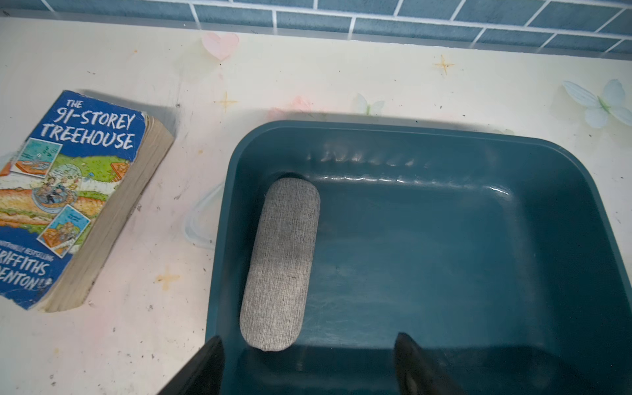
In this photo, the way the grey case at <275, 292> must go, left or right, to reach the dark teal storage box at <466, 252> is right.
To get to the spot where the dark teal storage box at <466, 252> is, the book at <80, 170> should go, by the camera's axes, 42.0 cm right, 8.6 cm down and 2.6 cm forward.
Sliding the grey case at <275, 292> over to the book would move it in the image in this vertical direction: up.
